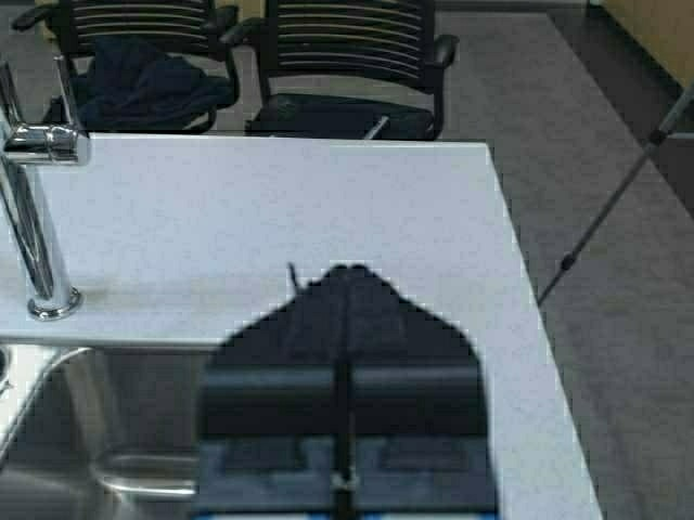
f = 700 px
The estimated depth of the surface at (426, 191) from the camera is 0.92 metres.
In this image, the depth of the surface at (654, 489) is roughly 1.50 metres.
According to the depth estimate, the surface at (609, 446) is 1.60 metres from the camera.
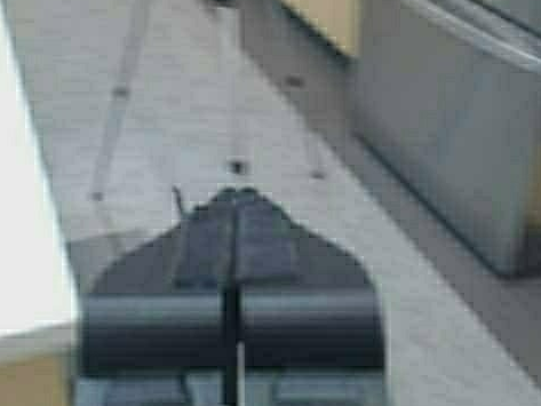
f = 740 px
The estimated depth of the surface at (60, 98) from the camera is 2.66 metres.
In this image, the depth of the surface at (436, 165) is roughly 2.08 metres.
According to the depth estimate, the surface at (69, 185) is 2.21 metres from the camera.
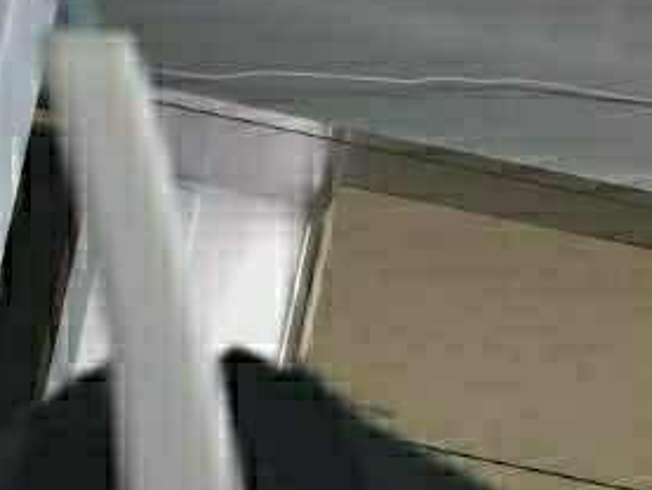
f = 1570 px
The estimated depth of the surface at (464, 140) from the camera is 1.86 metres.
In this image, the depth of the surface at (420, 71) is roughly 1.89 metres.
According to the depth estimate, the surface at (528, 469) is 1.90 metres from the camera.
